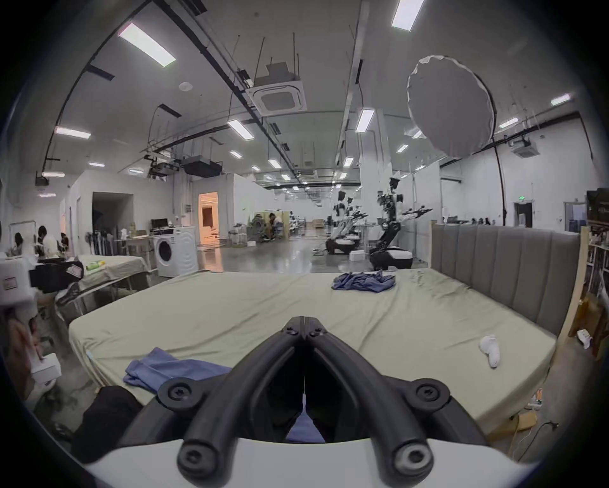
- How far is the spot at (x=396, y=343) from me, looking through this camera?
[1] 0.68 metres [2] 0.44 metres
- [2] 0.44 metres
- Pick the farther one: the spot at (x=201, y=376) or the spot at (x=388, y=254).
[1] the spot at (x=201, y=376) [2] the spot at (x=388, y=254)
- [2] the spot at (x=388, y=254)
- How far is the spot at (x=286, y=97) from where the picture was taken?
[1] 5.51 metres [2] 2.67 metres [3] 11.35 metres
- [2] 2.67 metres
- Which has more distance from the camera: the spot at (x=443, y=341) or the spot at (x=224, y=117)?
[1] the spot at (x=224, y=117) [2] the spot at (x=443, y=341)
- [1] the spot at (x=224, y=117)
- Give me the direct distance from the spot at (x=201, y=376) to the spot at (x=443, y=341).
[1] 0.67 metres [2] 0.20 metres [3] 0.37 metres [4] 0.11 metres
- [1] 0.67 metres
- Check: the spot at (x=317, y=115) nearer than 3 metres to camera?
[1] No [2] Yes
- [1] No
